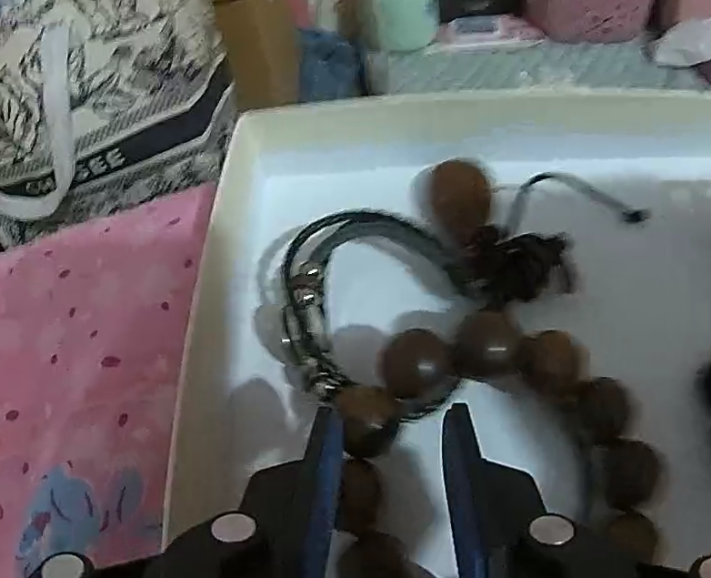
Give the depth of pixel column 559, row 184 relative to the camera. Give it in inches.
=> About 7.8 inches.
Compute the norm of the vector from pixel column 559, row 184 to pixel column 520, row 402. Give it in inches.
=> About 3.4 inches.
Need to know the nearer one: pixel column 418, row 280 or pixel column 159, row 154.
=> Pixel column 418, row 280.
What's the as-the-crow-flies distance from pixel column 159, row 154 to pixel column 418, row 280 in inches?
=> About 12.8 inches.
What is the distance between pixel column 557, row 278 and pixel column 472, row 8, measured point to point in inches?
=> About 28.9 inches.
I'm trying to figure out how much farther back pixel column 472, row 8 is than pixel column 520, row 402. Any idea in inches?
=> About 23.8 inches.
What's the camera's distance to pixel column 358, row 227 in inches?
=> About 7.1 inches.
